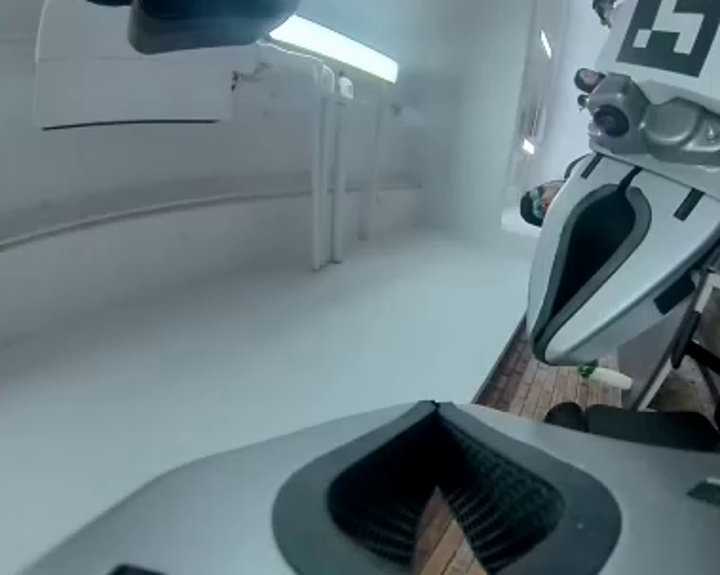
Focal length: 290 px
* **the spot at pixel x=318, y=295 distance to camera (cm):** 169
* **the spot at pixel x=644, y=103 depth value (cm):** 7
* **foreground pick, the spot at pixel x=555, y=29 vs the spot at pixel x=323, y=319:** spot at pixel x=323, y=319
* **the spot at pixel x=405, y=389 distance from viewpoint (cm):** 106
